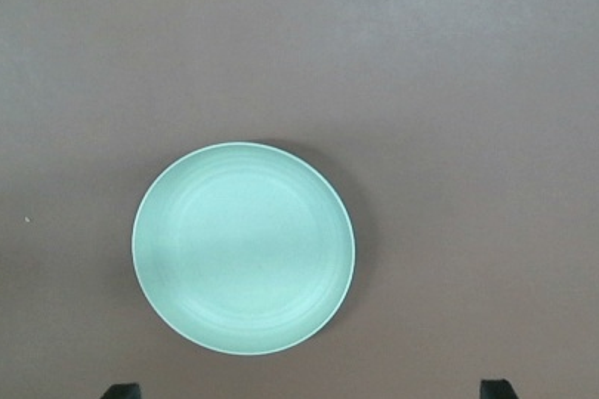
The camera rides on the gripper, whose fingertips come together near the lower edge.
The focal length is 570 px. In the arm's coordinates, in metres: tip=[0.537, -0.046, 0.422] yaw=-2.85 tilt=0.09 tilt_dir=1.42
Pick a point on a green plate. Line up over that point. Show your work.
Green plate: at (244, 247)
Spot straight below the gripper: (350, 158)
Gap right in the picture ≈ -0.112 m
Gap up in the picture ≈ -0.091 m
Picture right, in the arm's axes = (cos(yaw), sin(yaw)) = (cos(-2.85), sin(-2.85)) = (-0.958, -0.287)
Picture up, in the arm's axes = (-sin(yaw), cos(yaw)) = (0.287, -0.958)
Move = gap right × picture right + gap up × picture up = -0.112 × (-0.958, -0.287) + (-0.091) × (0.287, -0.958) = (0.081, 0.119) m
Target = tip + move = (0.537, -0.046) + (0.081, 0.119) = (0.618, 0.073) m
Distance to move = √(0.081² + 0.119²) = 0.144 m
Already lined up (within 0.02 m)? 0.144 ≥ 0.02, so no
